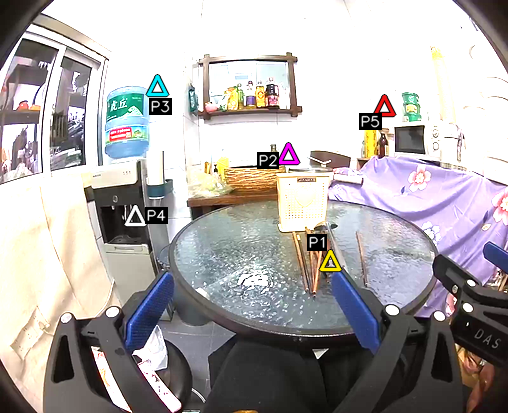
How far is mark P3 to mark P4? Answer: 31.0 inches
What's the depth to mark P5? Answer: 45.5 inches
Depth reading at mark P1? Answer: 14.2 inches
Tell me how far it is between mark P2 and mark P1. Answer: 48.6 inches
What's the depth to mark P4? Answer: 32.9 inches
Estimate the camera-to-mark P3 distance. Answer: 34.8 inches
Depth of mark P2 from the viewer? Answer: 57.1 inches
